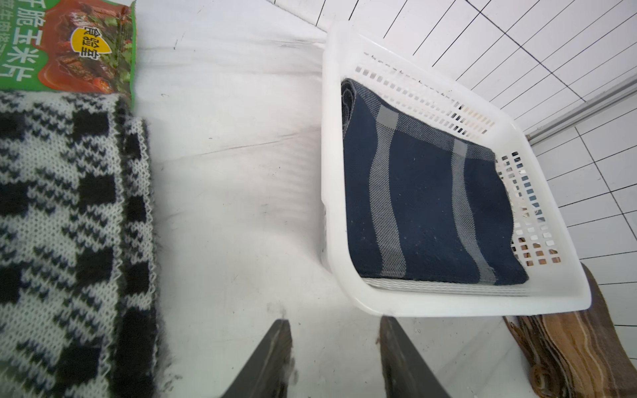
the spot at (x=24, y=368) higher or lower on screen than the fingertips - lower
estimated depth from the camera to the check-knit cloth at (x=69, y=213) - 133 mm
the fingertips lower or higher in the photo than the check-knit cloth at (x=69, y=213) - lower
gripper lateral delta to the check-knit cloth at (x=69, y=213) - left: 152 mm
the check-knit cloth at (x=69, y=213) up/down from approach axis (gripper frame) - up: 20 mm
